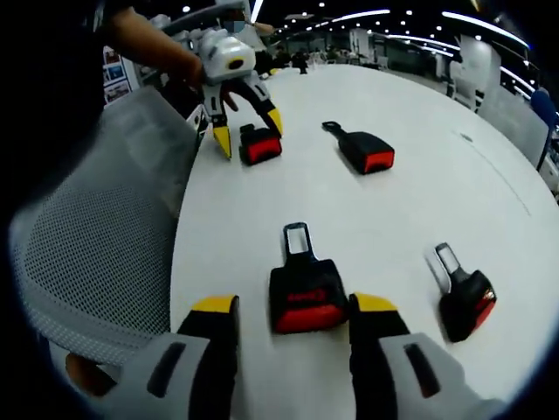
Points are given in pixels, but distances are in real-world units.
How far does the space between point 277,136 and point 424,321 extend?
0.260 metres

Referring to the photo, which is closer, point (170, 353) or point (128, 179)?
point (170, 353)

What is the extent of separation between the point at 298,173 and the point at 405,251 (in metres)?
0.147

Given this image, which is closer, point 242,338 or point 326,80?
point 242,338

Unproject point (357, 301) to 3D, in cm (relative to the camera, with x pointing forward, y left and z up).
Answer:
(8.9, -4.0, -4.8)

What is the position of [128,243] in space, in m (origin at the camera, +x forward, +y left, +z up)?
(0.136, 0.160, -0.029)

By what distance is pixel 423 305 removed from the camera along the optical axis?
0.101m

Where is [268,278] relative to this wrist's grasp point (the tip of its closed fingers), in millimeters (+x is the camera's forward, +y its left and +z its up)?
(14, 17, 11)

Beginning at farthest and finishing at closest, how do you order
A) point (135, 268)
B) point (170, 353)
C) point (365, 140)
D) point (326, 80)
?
point (326, 80), point (365, 140), point (135, 268), point (170, 353)

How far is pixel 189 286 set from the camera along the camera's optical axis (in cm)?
14.1

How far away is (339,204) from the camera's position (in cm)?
17.8

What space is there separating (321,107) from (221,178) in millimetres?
298

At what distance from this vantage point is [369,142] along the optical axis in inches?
7.72

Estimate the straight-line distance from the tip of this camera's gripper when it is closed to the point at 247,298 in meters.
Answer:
0.034

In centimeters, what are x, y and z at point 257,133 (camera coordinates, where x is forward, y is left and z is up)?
(24.9, 4.1, 11.9)

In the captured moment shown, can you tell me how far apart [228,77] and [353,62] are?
5545 millimetres

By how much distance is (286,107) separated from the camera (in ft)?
1.312

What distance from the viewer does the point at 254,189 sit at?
0.688 feet

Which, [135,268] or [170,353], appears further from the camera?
[135,268]

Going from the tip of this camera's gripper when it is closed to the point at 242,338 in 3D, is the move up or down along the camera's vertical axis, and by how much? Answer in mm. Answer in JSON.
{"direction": "down", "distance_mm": 28}

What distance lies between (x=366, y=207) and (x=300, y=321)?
4.88 inches

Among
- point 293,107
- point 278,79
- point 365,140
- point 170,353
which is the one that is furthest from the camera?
point 278,79

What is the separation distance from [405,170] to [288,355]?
0.239 metres

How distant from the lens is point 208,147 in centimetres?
31.3

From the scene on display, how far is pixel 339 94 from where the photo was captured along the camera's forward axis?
444 mm

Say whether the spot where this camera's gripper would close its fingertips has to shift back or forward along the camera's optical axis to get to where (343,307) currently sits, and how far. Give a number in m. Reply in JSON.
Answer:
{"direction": "back", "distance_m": 0.029}

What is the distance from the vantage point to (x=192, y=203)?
0.699ft
